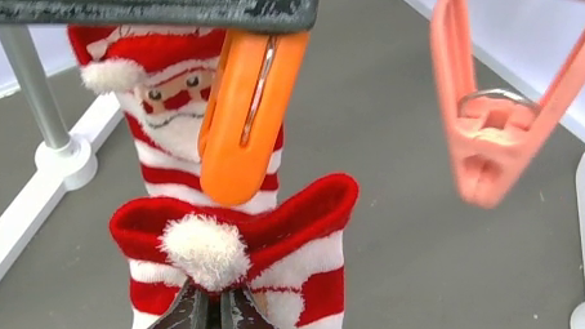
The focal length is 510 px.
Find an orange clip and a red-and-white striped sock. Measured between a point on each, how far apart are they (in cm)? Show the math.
Orange clip: pixel (498, 128), depth ≈ 10.7 cm
Red-and-white striped sock: pixel (284, 253), depth ≈ 12.8 cm
Gap in the image plane ≈ 5.2 cm
Depth gap = 12.8 − 10.7 = 2.1 cm
Straight-line distance = √(gap in the image plane² + depth gap²) = √(5.2² + 2.1²) = 5.6 cm
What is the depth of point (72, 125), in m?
0.558
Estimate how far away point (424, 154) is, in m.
0.527
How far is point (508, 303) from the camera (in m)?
0.435
